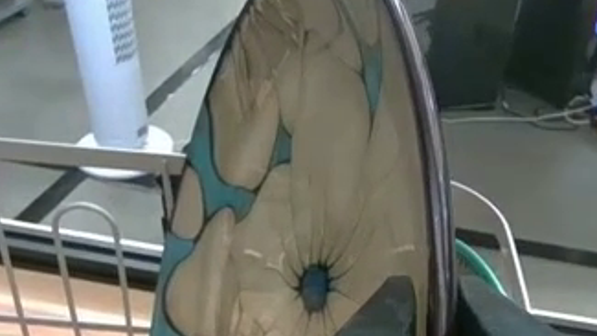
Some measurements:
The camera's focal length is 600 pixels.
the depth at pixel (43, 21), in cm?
About 282.0 cm.
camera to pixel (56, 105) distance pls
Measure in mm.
About 2241 mm.
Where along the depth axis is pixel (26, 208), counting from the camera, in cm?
About 177.4 cm.
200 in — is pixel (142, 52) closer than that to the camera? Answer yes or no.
Yes.
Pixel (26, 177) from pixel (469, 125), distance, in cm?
About 146.2 cm.
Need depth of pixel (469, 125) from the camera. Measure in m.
About 2.171 m.
